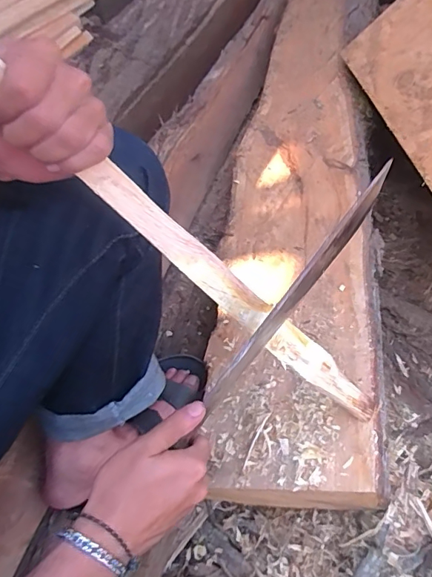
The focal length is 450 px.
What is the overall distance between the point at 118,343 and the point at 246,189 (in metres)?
0.491

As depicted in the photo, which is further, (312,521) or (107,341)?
(312,521)

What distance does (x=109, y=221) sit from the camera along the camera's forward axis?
0.410m

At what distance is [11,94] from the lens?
28.7 centimetres

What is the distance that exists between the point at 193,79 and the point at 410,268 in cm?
74.2

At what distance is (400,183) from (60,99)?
1.075 meters

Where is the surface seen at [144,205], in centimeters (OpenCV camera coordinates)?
(-5.0, -6.5, 36.4)

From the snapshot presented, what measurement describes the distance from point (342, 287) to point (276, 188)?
274 mm

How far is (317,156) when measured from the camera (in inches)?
34.34

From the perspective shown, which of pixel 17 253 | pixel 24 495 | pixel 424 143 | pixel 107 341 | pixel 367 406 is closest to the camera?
pixel 17 253

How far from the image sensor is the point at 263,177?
89.1 cm

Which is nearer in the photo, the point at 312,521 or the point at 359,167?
the point at 312,521

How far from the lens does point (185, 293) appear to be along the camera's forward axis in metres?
0.885

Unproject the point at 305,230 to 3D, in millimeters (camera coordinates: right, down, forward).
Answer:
(167, -105, 784)

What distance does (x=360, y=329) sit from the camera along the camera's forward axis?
644 millimetres

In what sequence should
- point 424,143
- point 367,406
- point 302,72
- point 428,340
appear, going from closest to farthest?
point 367,406 < point 424,143 < point 428,340 < point 302,72

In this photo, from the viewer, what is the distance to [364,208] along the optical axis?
39.8 centimetres

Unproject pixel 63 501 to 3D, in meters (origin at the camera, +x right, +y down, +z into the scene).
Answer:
(-0.189, 0.279, 0.631)

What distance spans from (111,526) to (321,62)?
1.030m

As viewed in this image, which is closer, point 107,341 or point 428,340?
point 107,341

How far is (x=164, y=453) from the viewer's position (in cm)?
37.3

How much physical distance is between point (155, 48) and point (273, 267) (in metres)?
0.643

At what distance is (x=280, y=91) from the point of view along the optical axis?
1.024 meters
